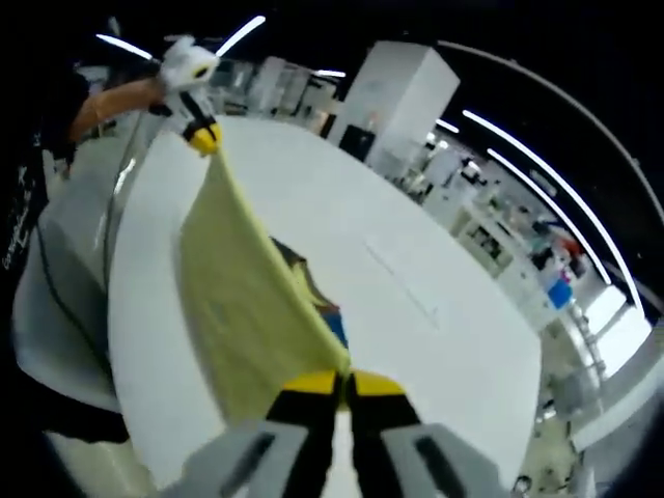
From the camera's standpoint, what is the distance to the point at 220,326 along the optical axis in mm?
197

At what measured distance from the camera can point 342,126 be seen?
2.675m

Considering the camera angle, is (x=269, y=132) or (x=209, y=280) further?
(x=269, y=132)

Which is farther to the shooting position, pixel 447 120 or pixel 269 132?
pixel 447 120

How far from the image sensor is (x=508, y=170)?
4575 millimetres

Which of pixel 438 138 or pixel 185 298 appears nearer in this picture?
pixel 185 298

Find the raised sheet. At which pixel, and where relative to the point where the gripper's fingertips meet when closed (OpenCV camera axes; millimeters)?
(244, 301), offset (-91, -30, 40)

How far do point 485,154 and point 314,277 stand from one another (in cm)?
715.3

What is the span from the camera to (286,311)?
5.44 inches

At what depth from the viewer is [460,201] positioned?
6.672 ft

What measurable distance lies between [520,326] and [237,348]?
0.961 meters

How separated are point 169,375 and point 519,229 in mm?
6448

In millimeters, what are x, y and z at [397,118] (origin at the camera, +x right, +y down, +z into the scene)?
(742, -1969, 2263)

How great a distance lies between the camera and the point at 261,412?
0.508 feet

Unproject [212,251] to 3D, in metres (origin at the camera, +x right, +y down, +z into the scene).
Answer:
(-0.148, -0.022, 0.222)

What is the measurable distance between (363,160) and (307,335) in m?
2.897

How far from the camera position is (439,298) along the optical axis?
0.524 metres

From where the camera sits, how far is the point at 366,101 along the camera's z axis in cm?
231.1
